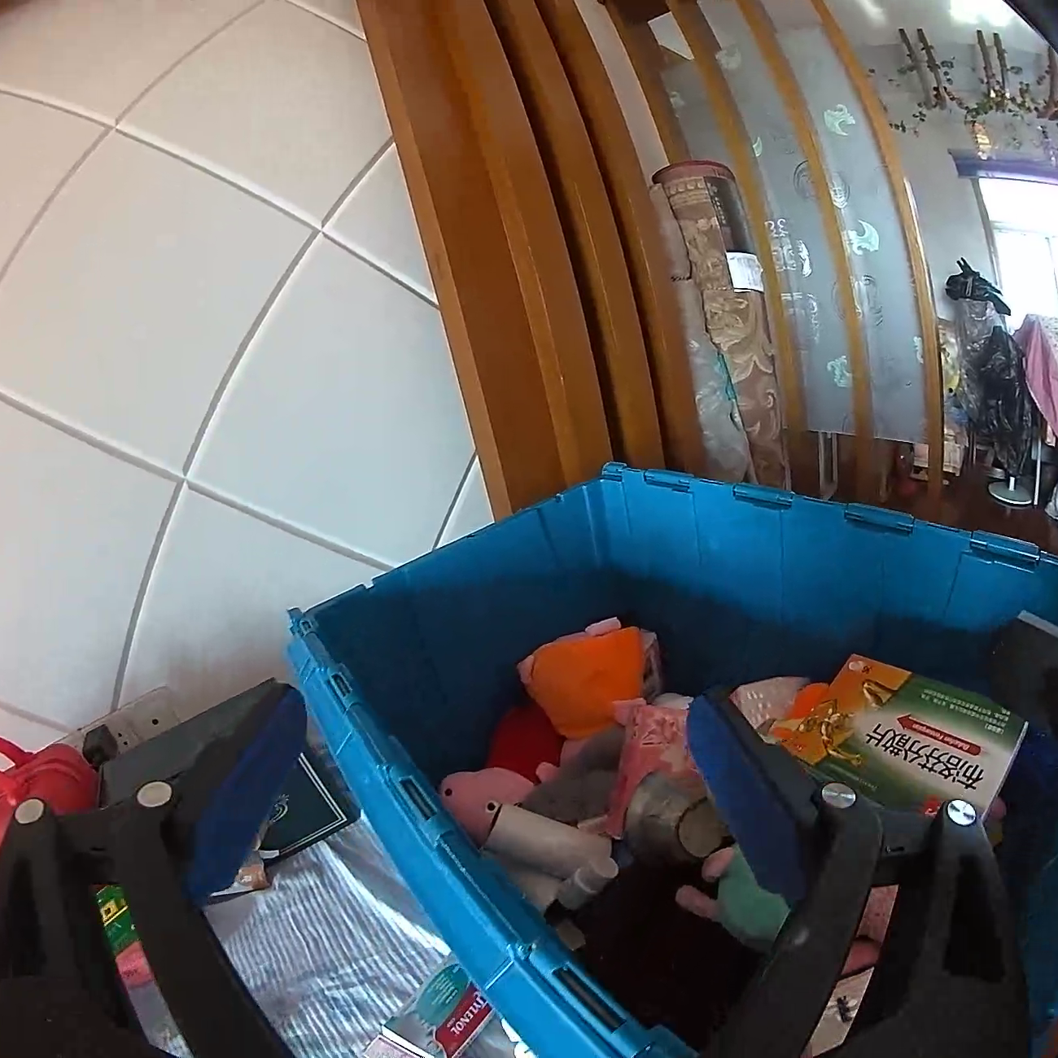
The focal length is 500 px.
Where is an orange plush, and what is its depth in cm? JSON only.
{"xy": [588, 676], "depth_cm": 46.3}
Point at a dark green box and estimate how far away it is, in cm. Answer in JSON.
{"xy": [308, 806], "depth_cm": 50.2}
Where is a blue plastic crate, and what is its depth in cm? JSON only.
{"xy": [698, 554], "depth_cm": 48.7}
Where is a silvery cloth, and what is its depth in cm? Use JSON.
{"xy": [324, 937], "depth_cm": 38.8}
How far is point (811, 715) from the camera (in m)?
0.251
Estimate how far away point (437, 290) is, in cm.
66.9
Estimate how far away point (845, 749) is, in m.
0.215
